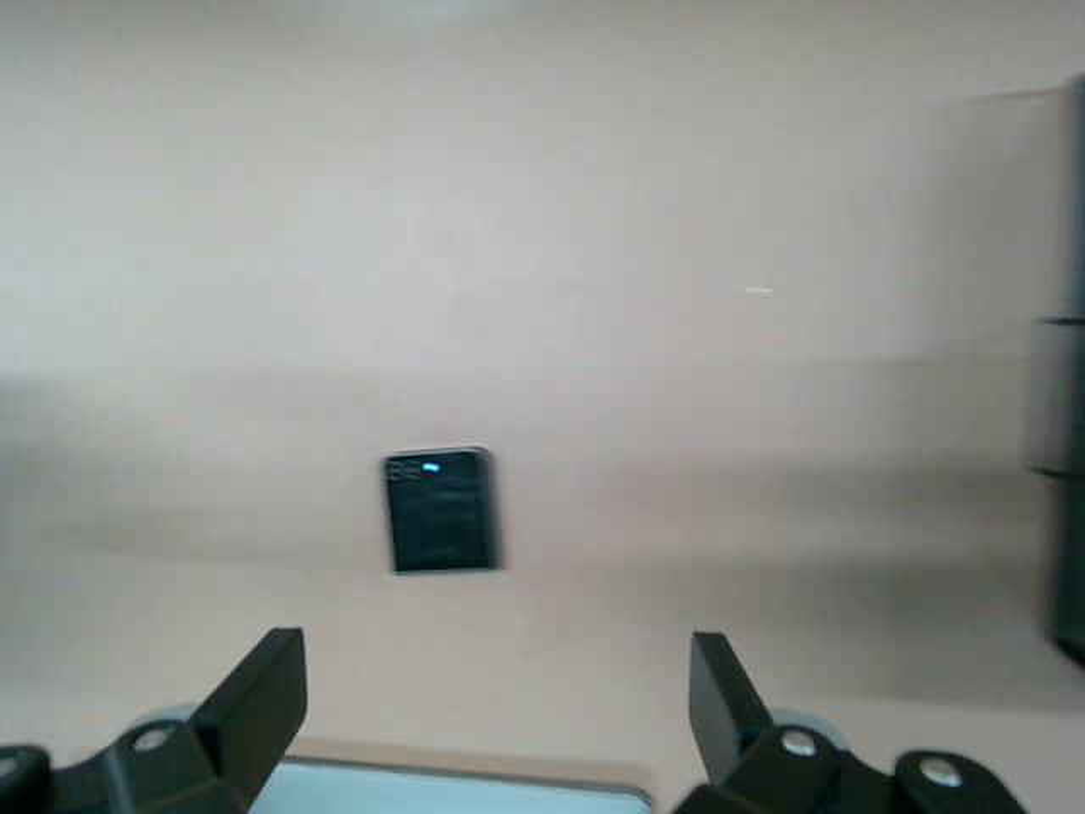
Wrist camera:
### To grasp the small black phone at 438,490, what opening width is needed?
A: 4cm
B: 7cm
B

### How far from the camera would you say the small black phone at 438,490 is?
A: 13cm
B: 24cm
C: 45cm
C

